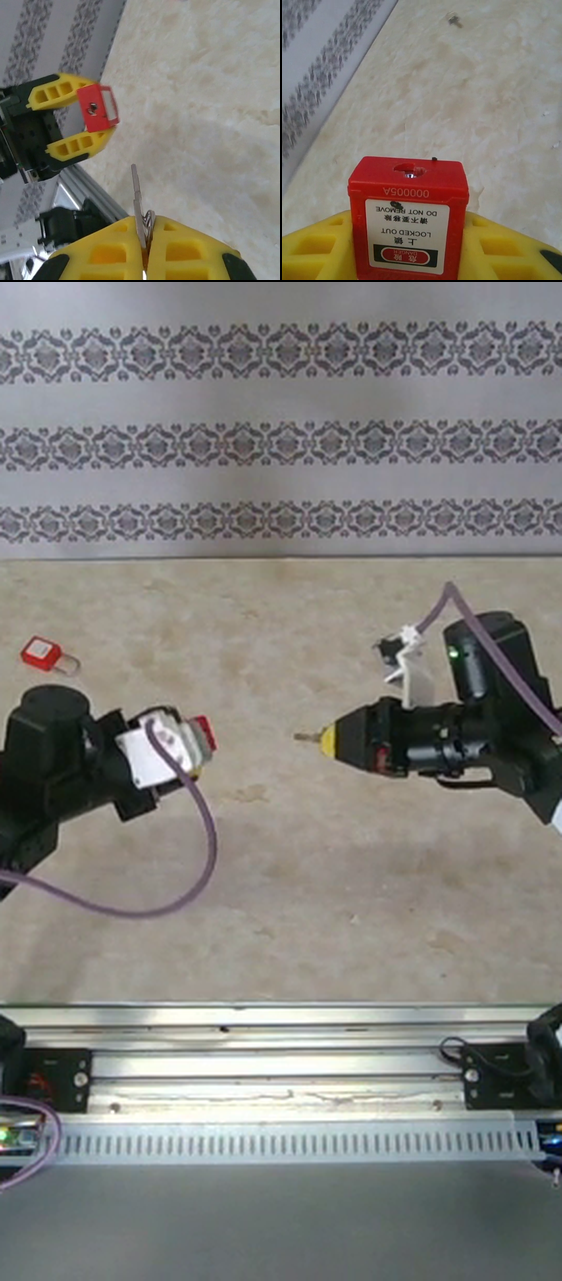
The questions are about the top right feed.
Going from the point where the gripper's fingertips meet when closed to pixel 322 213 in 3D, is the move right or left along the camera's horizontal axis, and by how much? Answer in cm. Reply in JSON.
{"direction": "left", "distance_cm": 18.7}

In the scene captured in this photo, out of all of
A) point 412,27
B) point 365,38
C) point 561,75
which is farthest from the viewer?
point 365,38

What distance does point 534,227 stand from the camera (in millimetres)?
267

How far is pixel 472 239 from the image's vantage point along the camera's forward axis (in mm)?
71

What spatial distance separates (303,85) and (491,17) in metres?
0.445

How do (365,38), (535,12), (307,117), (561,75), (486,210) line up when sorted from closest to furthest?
(486,210)
(561,75)
(535,12)
(307,117)
(365,38)

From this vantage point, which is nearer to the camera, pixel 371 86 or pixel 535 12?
pixel 535 12

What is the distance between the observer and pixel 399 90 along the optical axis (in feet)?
1.649

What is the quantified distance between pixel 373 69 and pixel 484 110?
34.6cm

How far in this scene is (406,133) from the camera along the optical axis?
0.428 m

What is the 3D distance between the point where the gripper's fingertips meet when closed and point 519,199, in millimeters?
235

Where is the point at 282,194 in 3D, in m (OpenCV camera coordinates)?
(-0.328, 0.130, 0.514)

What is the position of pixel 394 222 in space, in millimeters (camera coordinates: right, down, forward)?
(-9, 26, 73)

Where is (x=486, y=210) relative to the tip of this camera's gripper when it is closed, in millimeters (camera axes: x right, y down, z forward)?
(89, 55, 205)

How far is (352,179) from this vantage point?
0.071m

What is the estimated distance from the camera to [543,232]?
0.855 ft

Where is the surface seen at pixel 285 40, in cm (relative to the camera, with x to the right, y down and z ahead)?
(-30.4, -22.2, 48.6)

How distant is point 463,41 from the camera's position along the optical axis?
1.584 feet

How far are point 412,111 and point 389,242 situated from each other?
384mm

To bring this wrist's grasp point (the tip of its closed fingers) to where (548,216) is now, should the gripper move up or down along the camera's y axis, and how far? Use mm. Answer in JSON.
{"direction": "down", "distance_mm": 51}

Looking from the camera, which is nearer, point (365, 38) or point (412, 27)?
point (412, 27)

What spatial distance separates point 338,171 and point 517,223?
1.128 feet

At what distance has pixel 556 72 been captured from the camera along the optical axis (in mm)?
350

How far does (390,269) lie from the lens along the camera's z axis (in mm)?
79

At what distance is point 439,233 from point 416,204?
1.3cm

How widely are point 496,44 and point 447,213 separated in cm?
43.5
